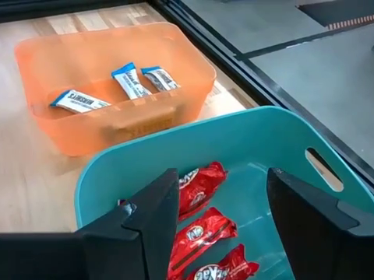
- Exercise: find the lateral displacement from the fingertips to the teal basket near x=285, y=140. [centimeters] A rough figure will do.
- 7 centimeters to the right.
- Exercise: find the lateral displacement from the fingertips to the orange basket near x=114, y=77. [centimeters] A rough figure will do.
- 13 centimeters to the left.
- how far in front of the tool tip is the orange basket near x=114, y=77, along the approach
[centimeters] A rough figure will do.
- 24 centimeters.
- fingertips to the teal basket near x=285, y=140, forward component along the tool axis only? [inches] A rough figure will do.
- 6 inches.
